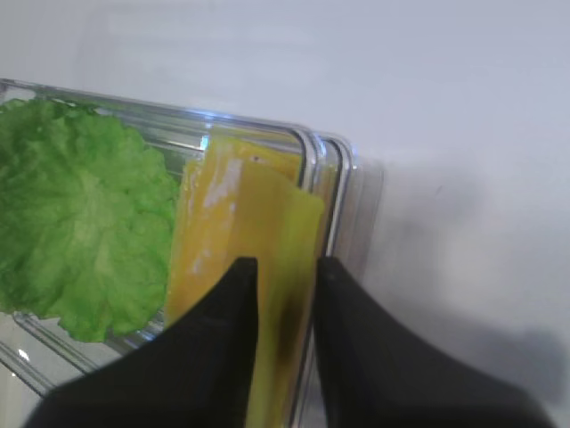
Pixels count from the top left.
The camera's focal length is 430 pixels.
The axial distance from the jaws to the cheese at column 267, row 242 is 2.1 cm.
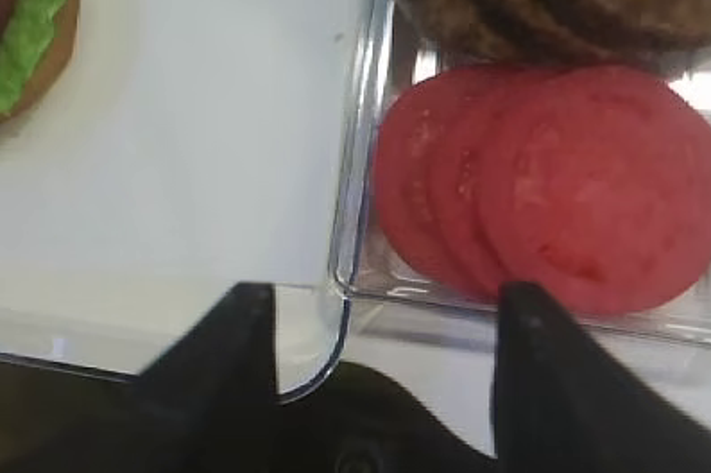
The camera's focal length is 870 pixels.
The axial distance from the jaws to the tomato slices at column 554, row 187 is 15.9 cm.
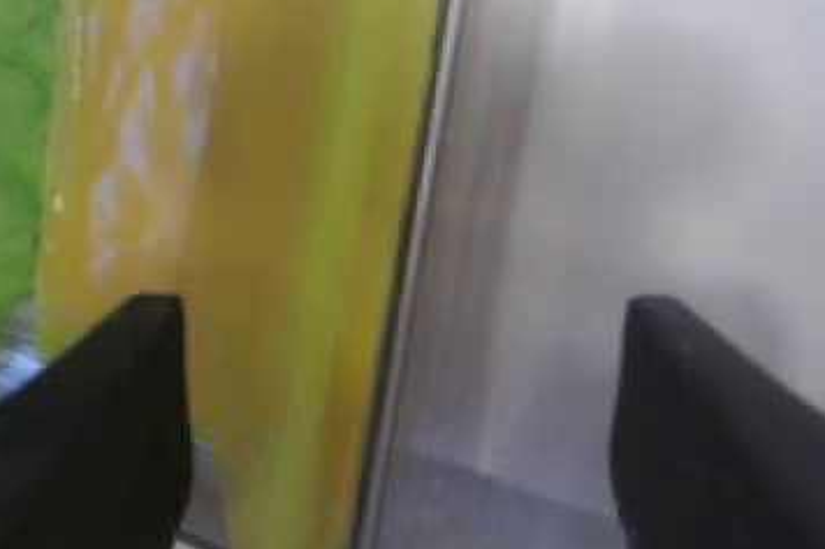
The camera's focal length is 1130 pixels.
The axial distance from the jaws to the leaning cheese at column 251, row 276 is 4.7 cm.
